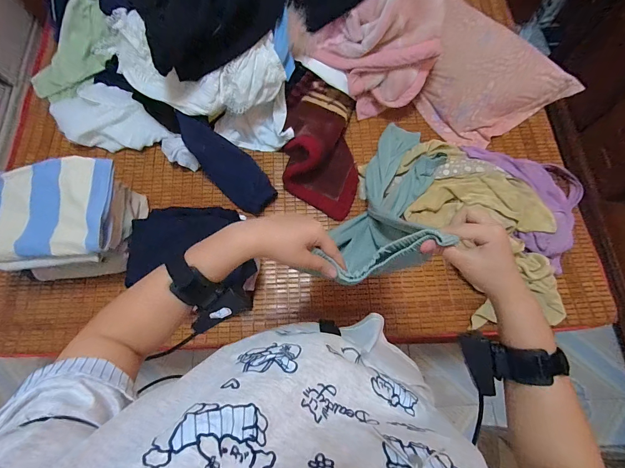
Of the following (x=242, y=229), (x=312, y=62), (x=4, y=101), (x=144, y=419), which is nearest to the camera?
(x=144, y=419)

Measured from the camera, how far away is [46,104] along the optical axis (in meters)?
1.096

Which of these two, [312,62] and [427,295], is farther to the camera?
[312,62]

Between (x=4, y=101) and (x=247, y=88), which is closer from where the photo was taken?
(x=247, y=88)

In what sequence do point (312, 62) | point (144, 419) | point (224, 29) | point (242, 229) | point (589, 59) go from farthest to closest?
point (589, 59), point (312, 62), point (224, 29), point (242, 229), point (144, 419)

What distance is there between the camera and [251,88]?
882 mm

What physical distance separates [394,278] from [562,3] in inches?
82.20

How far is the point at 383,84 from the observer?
3.260 feet

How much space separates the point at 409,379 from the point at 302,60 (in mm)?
924

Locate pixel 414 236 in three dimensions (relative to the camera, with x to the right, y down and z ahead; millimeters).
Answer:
(121, 4, 374)

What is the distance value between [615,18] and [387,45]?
1094 mm

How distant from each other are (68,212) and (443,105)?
112.9cm

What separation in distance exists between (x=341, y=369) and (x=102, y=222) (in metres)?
0.697

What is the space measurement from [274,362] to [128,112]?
106.7 cm

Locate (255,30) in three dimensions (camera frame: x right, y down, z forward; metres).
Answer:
(-0.157, -0.548, 0.847)

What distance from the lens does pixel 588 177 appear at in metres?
1.520

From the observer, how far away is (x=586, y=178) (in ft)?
5.027

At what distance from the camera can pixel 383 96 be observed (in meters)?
1.002

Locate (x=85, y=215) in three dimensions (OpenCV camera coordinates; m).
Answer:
(-0.545, -0.044, 0.722)

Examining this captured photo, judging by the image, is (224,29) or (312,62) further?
(312,62)

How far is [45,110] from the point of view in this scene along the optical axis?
1098 millimetres

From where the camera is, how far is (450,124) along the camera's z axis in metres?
1.048

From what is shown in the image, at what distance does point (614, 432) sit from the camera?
1.268 meters
